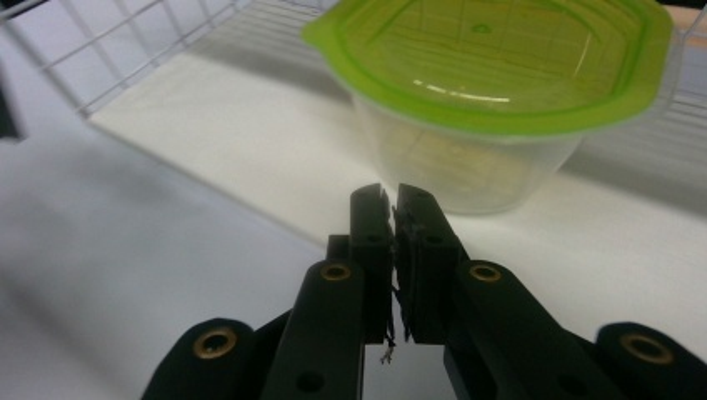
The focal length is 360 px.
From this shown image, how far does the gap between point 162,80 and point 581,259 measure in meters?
0.239

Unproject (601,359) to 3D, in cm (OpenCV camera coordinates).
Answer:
(4.0, 2.6, 5.8)

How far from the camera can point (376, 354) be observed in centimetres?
12.9

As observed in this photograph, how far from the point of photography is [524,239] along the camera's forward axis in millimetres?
138

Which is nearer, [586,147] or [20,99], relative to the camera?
[586,147]

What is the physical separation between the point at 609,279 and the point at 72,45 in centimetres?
37.7

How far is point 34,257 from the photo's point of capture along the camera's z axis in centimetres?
16.7

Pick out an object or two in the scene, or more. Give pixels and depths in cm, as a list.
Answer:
- tub (492, 125): 9.1 cm

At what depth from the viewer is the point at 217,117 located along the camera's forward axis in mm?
195

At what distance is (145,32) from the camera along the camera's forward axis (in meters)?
0.280

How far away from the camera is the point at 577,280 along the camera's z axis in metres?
0.127

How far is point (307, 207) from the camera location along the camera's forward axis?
0.156m

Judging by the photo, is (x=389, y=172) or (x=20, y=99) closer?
(x=389, y=172)

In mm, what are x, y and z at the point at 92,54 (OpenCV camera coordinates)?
(-194, -110, 269)

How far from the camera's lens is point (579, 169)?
0.156 m

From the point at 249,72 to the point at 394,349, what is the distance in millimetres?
176

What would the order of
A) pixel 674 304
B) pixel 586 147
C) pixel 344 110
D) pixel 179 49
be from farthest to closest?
pixel 179 49
pixel 344 110
pixel 586 147
pixel 674 304

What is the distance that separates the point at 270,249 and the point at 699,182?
18.1cm
